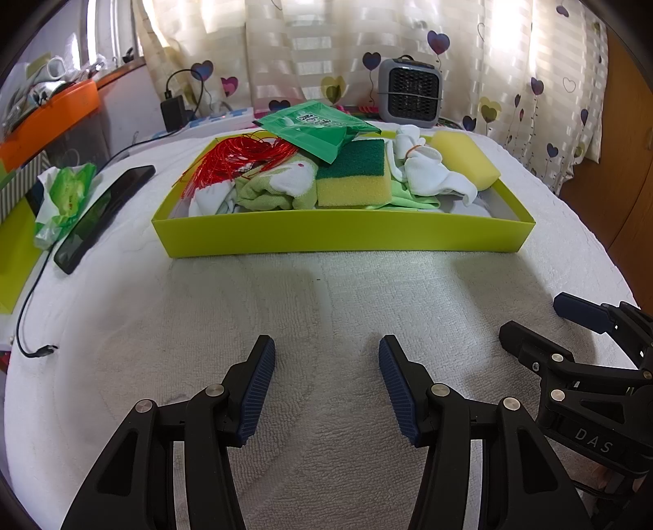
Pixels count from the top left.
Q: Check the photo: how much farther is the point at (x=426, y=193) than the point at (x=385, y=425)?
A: 7.3 centimeters
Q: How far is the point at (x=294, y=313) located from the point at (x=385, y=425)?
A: 7.4 centimeters
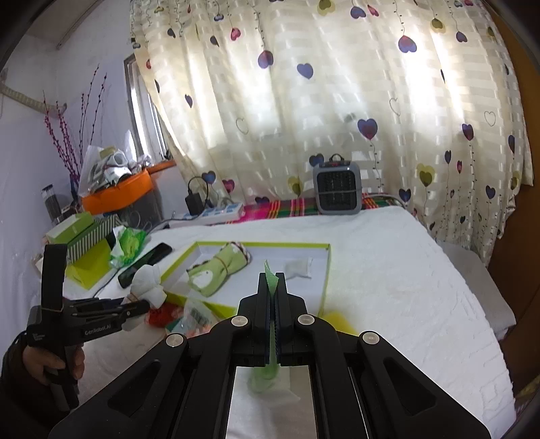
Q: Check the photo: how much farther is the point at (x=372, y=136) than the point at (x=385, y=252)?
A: 18.6 centimeters
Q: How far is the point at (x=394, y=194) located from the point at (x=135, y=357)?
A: 73.2 centimeters
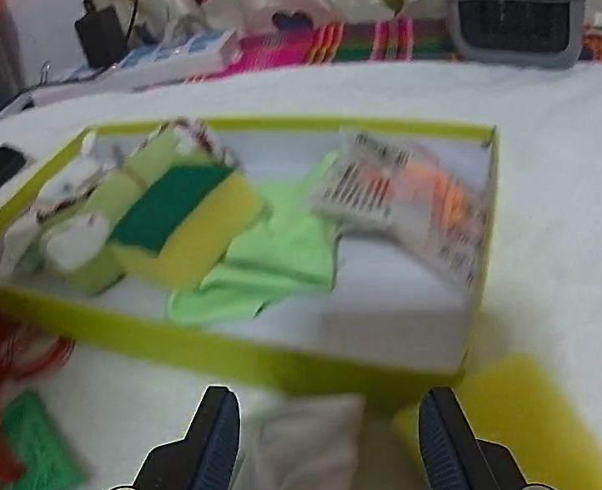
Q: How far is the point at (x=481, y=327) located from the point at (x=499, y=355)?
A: 1.5 centimeters
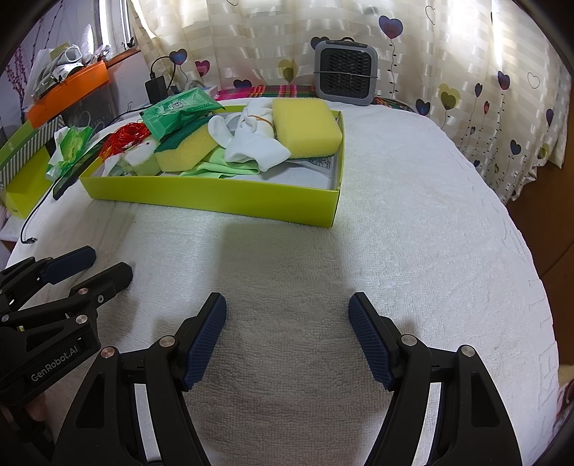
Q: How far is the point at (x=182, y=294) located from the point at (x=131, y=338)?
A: 4.6 centimeters
